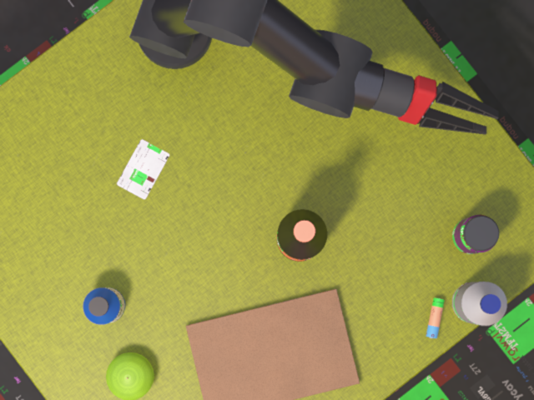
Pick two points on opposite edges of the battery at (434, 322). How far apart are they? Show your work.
Actual size ≈ 6.5 cm
Opposite edges: (431, 338), (439, 298)
Size in pixels = √((439 - 431)² + (338 - 298)²) = 41 px
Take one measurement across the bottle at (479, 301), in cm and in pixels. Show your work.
Actual size ≈ 6.6 cm
Opposite edges: (479, 282), (479, 324)
Size in pixels = 324 - 282 = 42 px
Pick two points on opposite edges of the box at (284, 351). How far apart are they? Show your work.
Actual size ≈ 25.1 cm
Opposite edges: (197, 373), (347, 336)
Size in pixels = √((347 - 197)² + (373 - 336)²) = 154 px
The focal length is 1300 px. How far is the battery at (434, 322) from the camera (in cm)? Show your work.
Depth = focal length · actual size / size in pixels = 1300 · 6.5 / 41 = 206.1 cm
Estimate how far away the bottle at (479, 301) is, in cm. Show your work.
Depth = focal length · actual size / size in pixels = 1300 · 6.6 / 42 = 204.3 cm
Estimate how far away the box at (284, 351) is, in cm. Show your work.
Depth = focal length · actual size / size in pixels = 1300 · 25.1 / 154 = 211.9 cm
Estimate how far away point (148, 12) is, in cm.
200.2
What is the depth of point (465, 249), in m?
2.075
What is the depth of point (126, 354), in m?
2.087
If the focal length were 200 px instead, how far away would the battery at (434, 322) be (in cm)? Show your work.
Depth = focal length · actual size / size in pixels = 200 · 6.5 / 41 = 31.7 cm
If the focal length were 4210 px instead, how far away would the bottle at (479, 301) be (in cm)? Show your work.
Depth = focal length · actual size / size in pixels = 4210 · 6.6 / 42 = 661.6 cm
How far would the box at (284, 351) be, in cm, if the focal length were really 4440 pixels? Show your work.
Depth = focal length · actual size / size in pixels = 4440 · 25.1 / 154 = 723.7 cm
